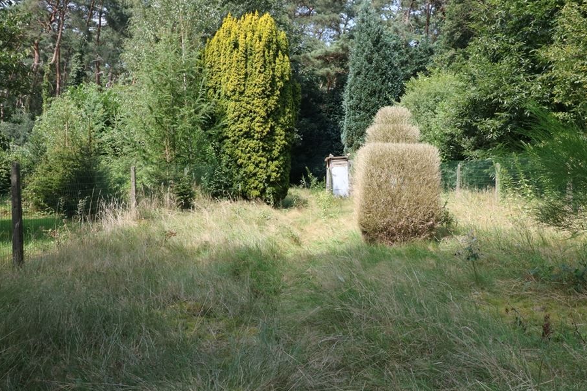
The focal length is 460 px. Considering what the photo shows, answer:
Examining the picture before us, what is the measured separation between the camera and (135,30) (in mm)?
20867

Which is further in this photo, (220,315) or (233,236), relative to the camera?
(233,236)

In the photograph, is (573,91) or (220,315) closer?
(220,315)

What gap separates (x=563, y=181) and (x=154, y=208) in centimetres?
689

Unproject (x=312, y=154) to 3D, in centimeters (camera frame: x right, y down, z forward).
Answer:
(111, -228, 2618)

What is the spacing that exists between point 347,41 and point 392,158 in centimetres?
2196

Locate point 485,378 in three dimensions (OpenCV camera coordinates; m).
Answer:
(1.05, 1.00, 2.43)

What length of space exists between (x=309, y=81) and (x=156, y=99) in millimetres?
17214

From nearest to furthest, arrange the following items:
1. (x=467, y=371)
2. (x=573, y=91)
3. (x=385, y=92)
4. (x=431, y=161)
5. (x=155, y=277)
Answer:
(x=467, y=371)
(x=155, y=277)
(x=431, y=161)
(x=573, y=91)
(x=385, y=92)

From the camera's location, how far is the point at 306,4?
98.2ft

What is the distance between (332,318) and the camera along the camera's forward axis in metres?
3.70

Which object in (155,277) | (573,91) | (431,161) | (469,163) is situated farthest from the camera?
(469,163)

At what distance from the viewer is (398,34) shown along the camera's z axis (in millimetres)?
27642

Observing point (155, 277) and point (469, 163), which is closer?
point (155, 277)

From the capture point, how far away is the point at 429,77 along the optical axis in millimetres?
22091

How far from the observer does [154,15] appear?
58.0ft

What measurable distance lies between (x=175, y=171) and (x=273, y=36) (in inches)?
165

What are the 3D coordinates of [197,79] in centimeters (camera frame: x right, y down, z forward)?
(-230, -280, 1153)

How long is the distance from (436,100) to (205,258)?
1551cm

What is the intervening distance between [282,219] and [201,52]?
5.08 m

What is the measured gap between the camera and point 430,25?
96.1 ft

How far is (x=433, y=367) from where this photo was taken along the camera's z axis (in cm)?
261

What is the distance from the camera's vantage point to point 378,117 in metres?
9.42
